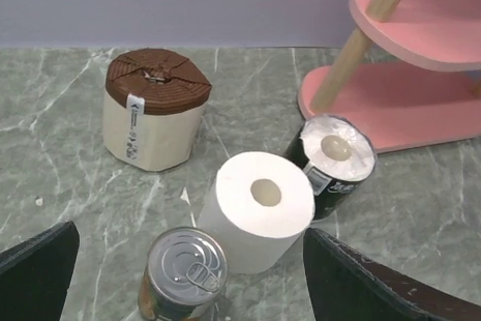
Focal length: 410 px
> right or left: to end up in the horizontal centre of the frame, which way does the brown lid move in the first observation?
Right
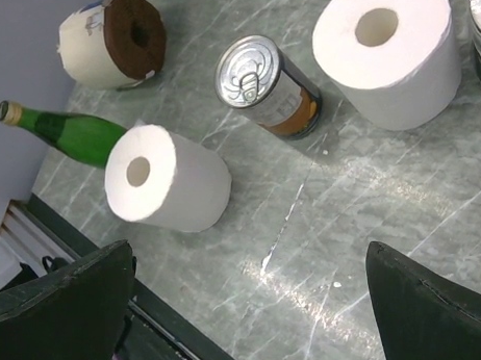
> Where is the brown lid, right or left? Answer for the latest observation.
Left
